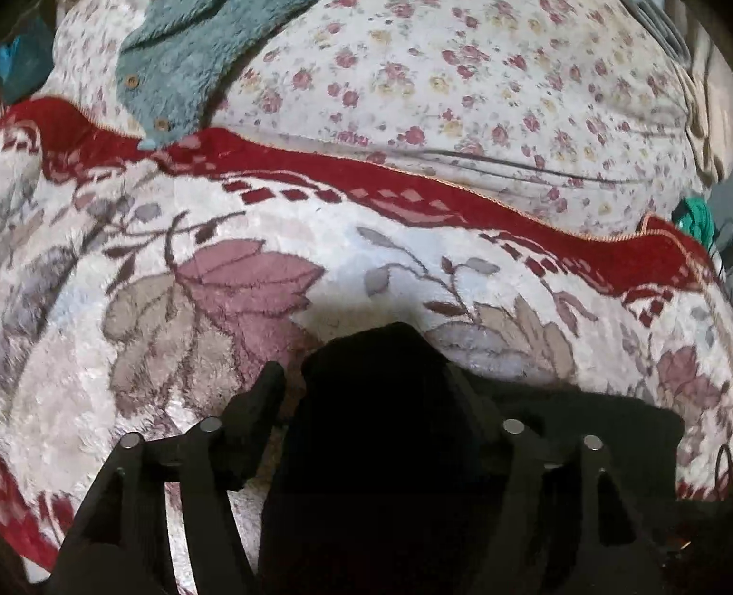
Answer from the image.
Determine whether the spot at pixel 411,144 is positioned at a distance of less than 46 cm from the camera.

yes

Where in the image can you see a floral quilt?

458,84

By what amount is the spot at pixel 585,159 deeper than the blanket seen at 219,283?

15.7 cm

